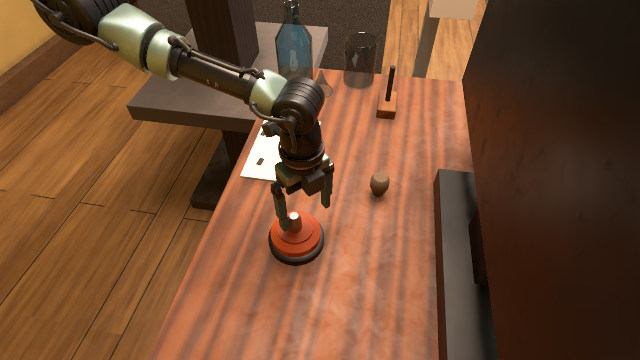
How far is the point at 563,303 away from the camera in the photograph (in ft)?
1.019

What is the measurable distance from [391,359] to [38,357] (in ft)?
4.353

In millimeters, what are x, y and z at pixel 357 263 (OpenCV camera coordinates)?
(71, 159, 687)

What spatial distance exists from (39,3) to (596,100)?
587 millimetres

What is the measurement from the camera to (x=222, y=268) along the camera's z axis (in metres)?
0.683

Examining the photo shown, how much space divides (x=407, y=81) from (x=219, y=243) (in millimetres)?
718

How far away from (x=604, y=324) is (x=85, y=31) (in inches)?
23.48

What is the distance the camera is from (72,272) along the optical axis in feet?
4.808

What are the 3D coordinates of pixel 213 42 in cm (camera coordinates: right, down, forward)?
(-34.9, -45.0, 118.5)

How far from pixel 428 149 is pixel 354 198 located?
243 millimetres

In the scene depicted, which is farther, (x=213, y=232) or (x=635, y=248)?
(x=213, y=232)

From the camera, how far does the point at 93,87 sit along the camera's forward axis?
7.573ft

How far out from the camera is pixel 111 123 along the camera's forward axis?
6.805 feet

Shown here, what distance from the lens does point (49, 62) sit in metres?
2.397

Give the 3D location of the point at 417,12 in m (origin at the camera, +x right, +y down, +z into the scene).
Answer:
(0.798, -1.370, 2.960)

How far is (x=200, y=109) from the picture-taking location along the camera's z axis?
3.853ft

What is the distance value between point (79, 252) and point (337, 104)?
4.232 ft

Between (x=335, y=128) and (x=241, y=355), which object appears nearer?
(x=241, y=355)

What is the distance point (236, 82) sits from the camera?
0.465 meters

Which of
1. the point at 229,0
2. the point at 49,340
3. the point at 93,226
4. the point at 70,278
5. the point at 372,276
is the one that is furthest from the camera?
the point at 93,226

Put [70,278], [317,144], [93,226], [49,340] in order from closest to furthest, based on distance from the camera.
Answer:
[317,144]
[49,340]
[70,278]
[93,226]

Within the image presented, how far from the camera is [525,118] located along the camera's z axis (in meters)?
0.438

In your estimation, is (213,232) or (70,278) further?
(70,278)
